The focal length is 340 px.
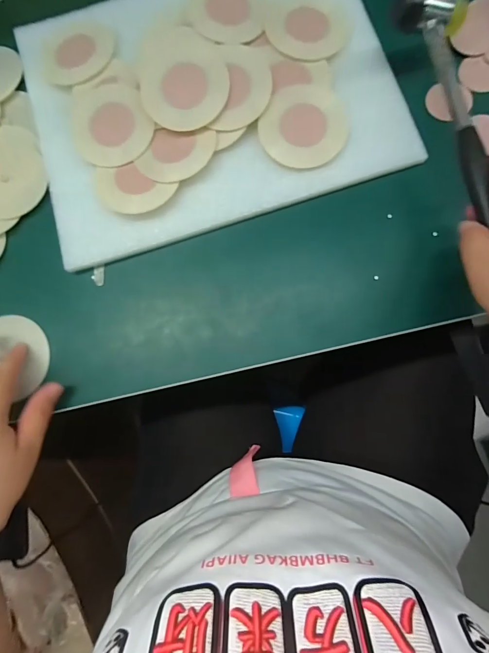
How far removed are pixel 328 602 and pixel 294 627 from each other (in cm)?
2.6

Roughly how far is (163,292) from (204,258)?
0.06 metres

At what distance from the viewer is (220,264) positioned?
334 millimetres

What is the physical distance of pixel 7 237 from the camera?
0.36 metres

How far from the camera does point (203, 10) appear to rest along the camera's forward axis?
34.3 cm

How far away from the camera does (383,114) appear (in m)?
0.33

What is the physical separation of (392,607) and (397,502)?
0.621ft

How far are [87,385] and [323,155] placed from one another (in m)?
0.32

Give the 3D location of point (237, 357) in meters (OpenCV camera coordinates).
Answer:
(-0.006, 0.030, 0.332)

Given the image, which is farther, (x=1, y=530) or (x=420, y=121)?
(x=420, y=121)

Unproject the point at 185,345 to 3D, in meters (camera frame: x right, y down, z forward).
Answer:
(-0.058, 0.018, 0.330)

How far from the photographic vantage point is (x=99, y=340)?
0.34m

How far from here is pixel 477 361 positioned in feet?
0.86

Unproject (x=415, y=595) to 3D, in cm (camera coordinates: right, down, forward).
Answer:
(10.6, 16.6, 21.0)

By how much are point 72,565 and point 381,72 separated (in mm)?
708

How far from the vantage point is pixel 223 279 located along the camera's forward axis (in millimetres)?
332

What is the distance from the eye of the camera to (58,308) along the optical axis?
0.35m

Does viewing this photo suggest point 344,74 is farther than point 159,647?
Yes

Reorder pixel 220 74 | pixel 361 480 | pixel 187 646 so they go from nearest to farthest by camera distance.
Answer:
pixel 187 646 → pixel 220 74 → pixel 361 480

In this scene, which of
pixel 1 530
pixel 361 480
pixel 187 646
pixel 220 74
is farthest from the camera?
pixel 361 480

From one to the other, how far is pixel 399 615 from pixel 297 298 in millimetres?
239

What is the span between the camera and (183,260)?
338 mm

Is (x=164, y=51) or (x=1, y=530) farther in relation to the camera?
(x=164, y=51)
